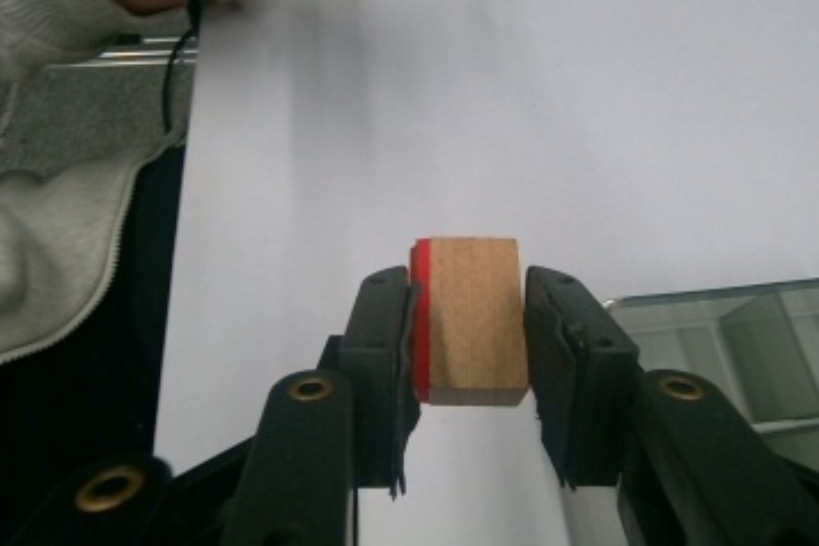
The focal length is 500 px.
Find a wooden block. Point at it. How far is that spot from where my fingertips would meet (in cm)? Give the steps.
Where the fingertips would meet: pixel (465, 304), depth: about 11.2 cm
Wooden block: pixel (469, 329), depth: about 8.7 cm
Ahead = object depth - fingertip depth = 8.7 - 11.2 = -2.5 cm
Right of the fingertips: about -0.1 cm
Down from the fingertips: about 0.3 cm
Distance = sqrt(ahead^2 + right^2 + down^2) = sqrt((-2.5)^2 + (-0.1)^2 + 0.3^2) = 2.5 cm
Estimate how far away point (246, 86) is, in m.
0.265
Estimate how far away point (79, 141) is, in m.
1.049
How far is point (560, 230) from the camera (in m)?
0.237
